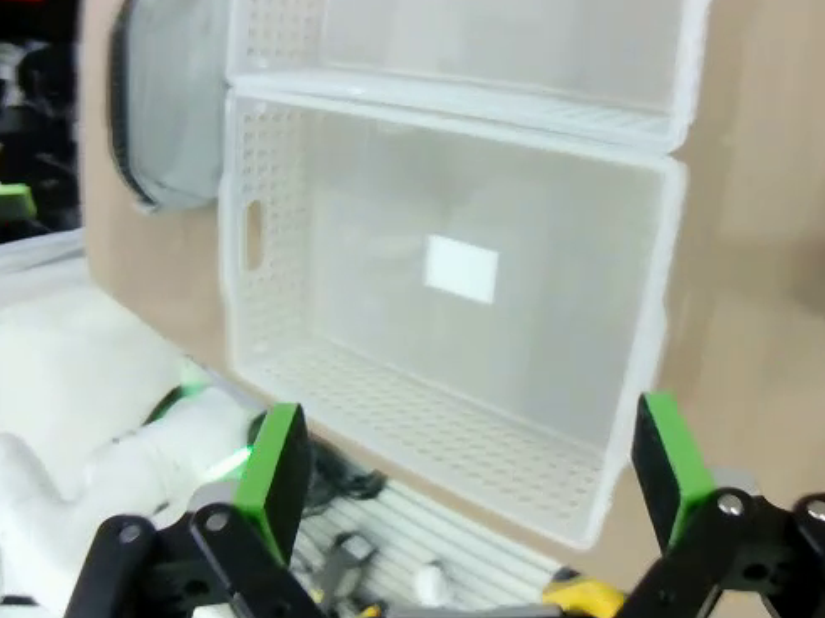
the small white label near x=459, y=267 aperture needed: 34 mm
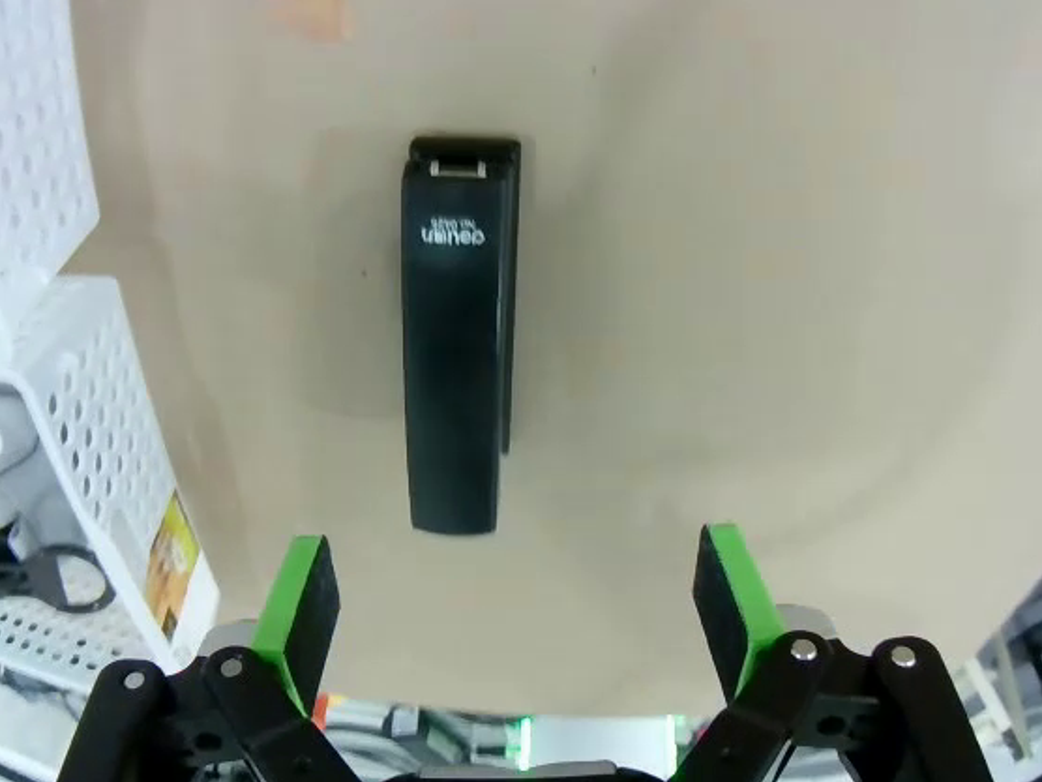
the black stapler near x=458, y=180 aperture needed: 29 mm
